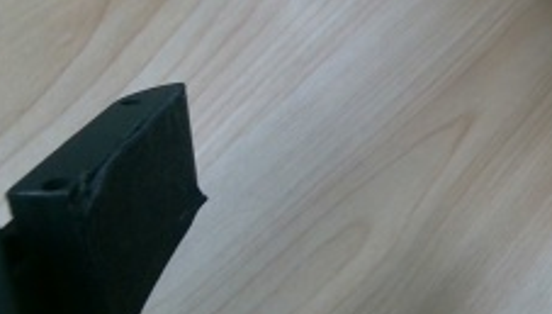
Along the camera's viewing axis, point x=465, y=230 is 15.2 centimetres out.
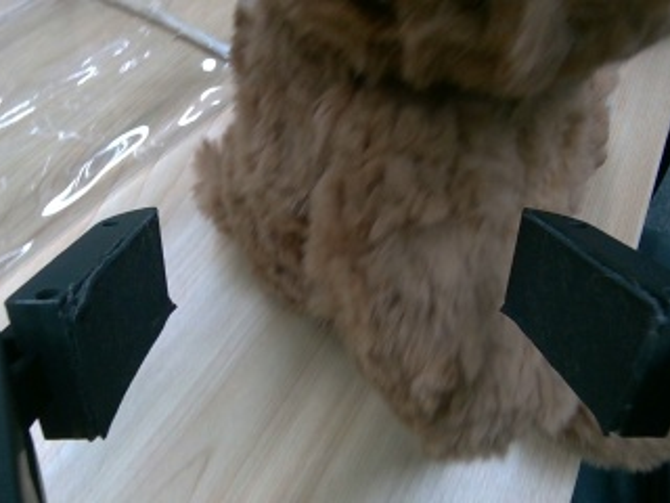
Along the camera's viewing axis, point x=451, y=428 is 14.8 centimetres out.
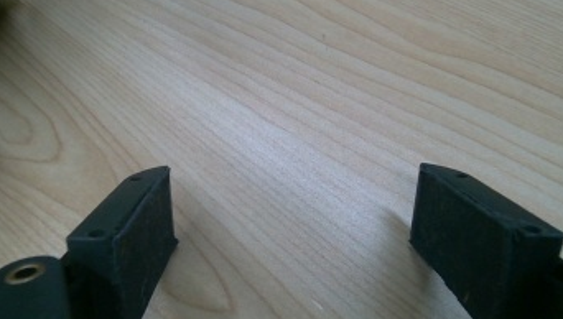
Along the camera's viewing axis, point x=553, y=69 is 14.3 centimetres out.
